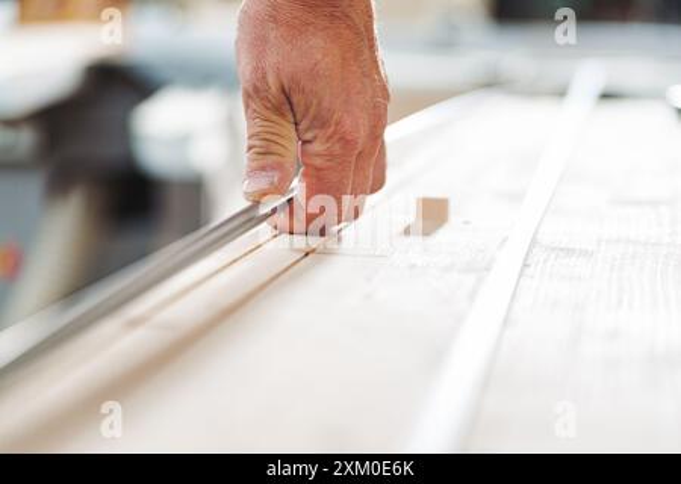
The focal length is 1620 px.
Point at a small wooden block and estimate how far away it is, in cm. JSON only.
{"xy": [429, 217], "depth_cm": 100.6}
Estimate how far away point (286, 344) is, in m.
0.769
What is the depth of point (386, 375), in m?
0.734
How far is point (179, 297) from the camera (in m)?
0.837
